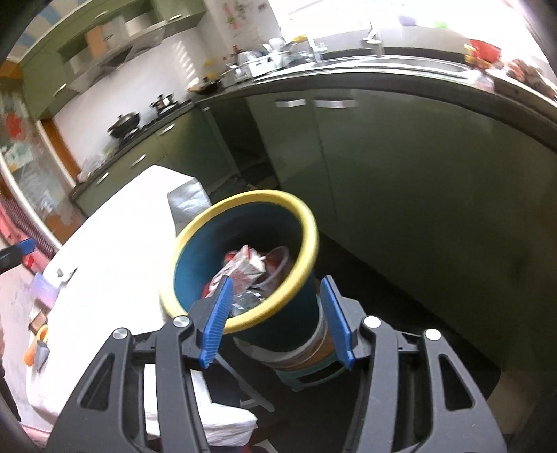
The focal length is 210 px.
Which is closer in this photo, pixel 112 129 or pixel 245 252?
pixel 245 252

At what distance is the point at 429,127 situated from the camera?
0.280 m

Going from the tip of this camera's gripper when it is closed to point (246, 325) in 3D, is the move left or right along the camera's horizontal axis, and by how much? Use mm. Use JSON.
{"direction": "left", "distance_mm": 30}

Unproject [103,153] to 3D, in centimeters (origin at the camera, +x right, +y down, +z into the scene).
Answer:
(-156.1, -67.6, 138.6)

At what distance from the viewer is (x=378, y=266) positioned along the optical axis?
2.412 ft

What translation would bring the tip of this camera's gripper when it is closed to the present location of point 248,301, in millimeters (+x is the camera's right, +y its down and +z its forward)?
(-40, 66, 156)

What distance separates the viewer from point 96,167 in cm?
133.4

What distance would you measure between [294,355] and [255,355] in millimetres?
84

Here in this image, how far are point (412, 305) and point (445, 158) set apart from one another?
0.605 meters

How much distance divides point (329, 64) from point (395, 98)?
1.869ft

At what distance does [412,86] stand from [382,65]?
0.445 ft

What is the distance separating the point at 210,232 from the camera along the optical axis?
0.365 meters

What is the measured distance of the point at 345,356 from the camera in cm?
6.5

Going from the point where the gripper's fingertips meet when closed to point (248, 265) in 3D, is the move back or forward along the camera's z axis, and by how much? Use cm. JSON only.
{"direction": "forward", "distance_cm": 17.2}

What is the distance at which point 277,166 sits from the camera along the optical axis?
956mm

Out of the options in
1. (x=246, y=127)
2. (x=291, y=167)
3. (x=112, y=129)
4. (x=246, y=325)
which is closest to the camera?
(x=246, y=325)

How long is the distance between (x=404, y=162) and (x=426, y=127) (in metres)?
0.108

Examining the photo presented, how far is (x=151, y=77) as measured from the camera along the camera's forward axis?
139.8 centimetres

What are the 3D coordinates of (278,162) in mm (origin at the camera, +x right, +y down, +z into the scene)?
(10, -296, 933)

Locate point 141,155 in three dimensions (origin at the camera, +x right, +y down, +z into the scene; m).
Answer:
(-1.034, -0.562, 1.342)

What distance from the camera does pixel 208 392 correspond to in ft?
0.731

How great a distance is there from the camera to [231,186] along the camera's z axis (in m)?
1.744

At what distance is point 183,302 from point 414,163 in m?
0.490

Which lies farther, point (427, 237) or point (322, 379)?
point (322, 379)

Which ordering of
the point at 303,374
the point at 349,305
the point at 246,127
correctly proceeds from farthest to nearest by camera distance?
the point at 246,127, the point at 303,374, the point at 349,305

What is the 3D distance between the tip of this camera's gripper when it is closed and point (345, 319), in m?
0.058

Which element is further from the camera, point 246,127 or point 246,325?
point 246,127
